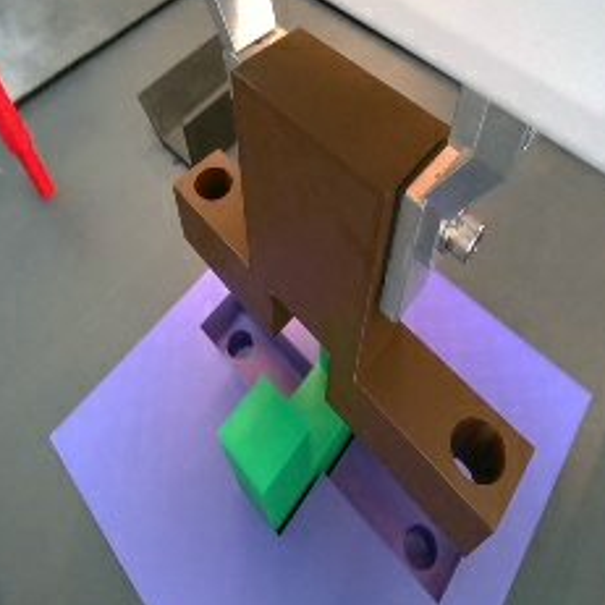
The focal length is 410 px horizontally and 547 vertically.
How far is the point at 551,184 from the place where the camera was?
1.266 feet

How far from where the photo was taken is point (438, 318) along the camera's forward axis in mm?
267

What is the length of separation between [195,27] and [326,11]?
17.1 cm

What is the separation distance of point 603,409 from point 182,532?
291mm

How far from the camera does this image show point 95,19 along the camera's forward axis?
0.50 metres

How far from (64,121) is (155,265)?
0.694ft

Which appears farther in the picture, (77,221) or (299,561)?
(77,221)

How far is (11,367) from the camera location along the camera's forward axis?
1.068 feet

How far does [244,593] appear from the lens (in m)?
0.20

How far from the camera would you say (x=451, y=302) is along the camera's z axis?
272 millimetres

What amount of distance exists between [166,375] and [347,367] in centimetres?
13.7

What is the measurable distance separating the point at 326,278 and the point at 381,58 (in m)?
0.40

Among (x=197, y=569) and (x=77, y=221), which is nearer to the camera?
(x=197, y=569)

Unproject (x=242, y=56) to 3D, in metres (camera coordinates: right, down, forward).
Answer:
(-0.022, -0.066, 0.147)

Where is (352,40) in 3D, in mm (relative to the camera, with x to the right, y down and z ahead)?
(61, -242, 503)

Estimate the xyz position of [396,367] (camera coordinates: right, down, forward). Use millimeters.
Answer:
(40, 21, 174)

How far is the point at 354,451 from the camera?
0.25m

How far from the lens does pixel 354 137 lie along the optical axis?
0.12 meters

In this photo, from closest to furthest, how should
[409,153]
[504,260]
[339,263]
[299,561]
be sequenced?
[409,153] → [339,263] → [299,561] → [504,260]

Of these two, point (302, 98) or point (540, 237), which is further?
point (540, 237)

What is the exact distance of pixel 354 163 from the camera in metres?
0.12

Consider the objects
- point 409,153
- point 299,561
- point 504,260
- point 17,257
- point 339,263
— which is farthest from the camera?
point 17,257

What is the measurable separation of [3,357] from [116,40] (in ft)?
1.14
